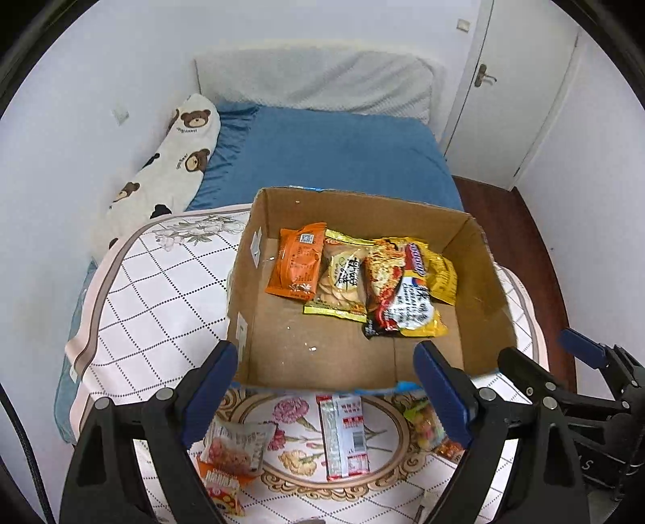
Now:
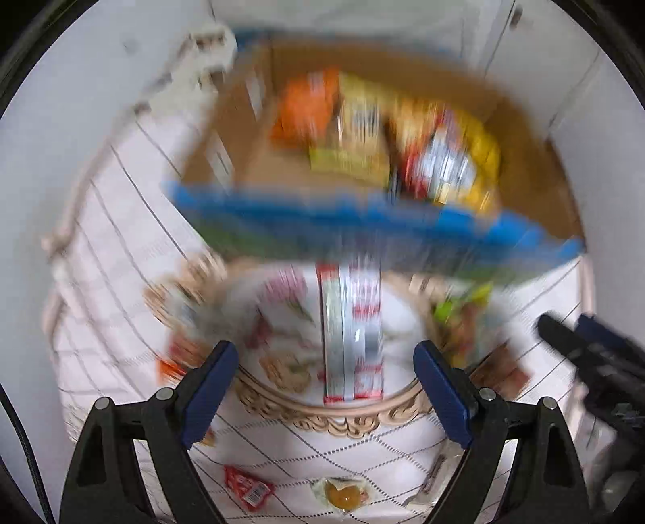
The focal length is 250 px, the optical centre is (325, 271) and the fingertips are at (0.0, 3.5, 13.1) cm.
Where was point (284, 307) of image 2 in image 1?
[294, 422]
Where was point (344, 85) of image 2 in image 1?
[329, 238]
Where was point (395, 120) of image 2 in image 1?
[370, 266]
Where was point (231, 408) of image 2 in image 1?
[257, 488]
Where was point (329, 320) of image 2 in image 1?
[327, 428]
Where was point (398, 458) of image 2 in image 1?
[386, 511]
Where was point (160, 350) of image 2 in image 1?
[201, 454]
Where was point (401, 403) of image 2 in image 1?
[383, 475]
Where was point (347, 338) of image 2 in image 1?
[340, 438]
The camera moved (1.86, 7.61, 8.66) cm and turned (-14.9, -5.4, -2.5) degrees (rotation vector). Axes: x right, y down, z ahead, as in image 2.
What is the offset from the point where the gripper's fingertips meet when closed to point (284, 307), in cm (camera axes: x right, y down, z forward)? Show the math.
Same point in image 1: (294, 422)
Lens distortion: too large to triangulate
Depth by eye ~ 22.0 cm
Right of the camera = (x - centre x) * depth / focal length = (284 - 325) * 22.0 / 250 = -3.6 cm
Down from the camera = (y - centre y) * depth / focal length = (307 - 271) * 22.0 / 250 = 3.2 cm
From the fingertips = (right, down, depth) - fingertips = (-3.6, 3.2, 22.0) - (0.0, 3.5, 13.1) = (-3.6, -0.3, 8.9) cm
Between the fingers? no
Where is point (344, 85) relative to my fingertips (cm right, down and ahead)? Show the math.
Same point in image 1: (329, 238)
Lens distortion: too large to triangulate
Depth by eye ~ 21.8 cm
Right of the camera ~ 2.1 cm
Down from the camera ~ -20.5 cm
From the fingertips = (right, down, depth) - fingertips = (2.1, -20.5, 21.8) - (0.0, 3.5, 13.1) = (2.1, -24.0, 8.7) cm
Between the fingers? no
